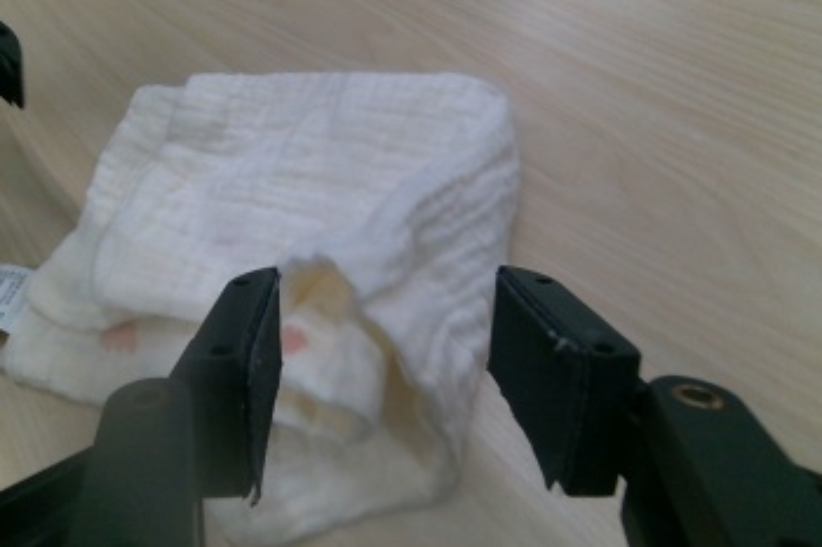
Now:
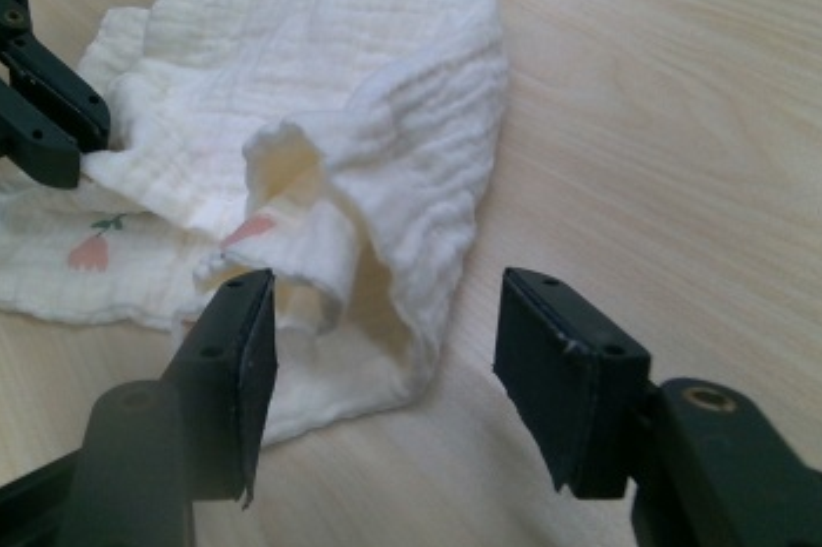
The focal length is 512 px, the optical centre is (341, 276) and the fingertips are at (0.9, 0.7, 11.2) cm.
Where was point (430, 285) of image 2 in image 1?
[453, 397]
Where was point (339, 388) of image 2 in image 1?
[366, 489]
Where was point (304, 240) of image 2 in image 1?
[337, 366]
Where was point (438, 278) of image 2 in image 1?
[459, 388]
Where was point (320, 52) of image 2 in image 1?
[340, 150]
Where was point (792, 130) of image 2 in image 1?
[785, 240]
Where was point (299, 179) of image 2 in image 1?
[324, 283]
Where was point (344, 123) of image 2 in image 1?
[372, 255]
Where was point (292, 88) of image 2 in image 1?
[313, 182]
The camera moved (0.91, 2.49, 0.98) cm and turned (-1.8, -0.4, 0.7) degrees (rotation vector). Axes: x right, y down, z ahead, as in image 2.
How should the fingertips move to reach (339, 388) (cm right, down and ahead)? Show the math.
Same point in image 1: (366, 489)
Lens distortion: small
Without the rotation = (366, 489) rotated by (1.8, 0.4, -0.7) degrees = (372, 470)
Parallax in y = 470 − 388 = 82 px
Pixels from centre = 470 − 276 = 194 px
Depth = (focal length × move down − pixels from centre × move ahead) ÷ parallax = (512 × 2.49 − 194 × 0.98) ÷ 82 = (1274.88 − 190.12) ÷ 82 = 1084.76 ÷ 82 = 13.2 cm
Right of the camera = (x − centre x) × depth ÷ focal length = (339 − 341) × 13.2 ÷ 512 = -0.1 cm
Down from the camera = (y − centre y) × depth ÷ focal length = (388 − 276) × 13.2 ÷ 512 = 2.9 cm
From the fingertips = (right, down, depth) − fingertips = (-0.1, 2.9, 13.2) − (0.9, 0.7, 11.2) = (-1.0, 2.2, 2.0) cm
Between the fingers? no
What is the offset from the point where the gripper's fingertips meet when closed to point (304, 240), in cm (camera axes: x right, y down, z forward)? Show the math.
Same point in image 1: (337, 366)
Lens distortion: small
Without the rotation = (337, 366) rotated by (1.8, 0.4, -0.7) degrees = (342, 350)
Parallax in y = 350 − 240 = 110 px
Pixels from centre = 350 − 276 = 74 px
Depth = (focal length × move down − pixels from centre × move ahead) ÷ parallax = (512 × 2.49 − 74 × 0.98) ÷ 110 = (1274.88 − 72.52) ÷ 110 = 1202.36 ÷ 110 = 10.9 cm
Right of the camera = (x − centre x) × depth ÷ focal length = (304 − 341) × 10.9 ÷ 512 = -0.8 cm
Down from the camera = (y − centre y) × depth ÷ focal length = (240 − 276) × 10.9 ÷ 512 = -0.8 cm
From the fingertips = (right, down, depth) − fingertips = (-0.8, -0.8, 10.9) − (0.9, 0.7, 11.2) = (-1.7, -1.5, -0.3) cm
Between the fingers? maybe
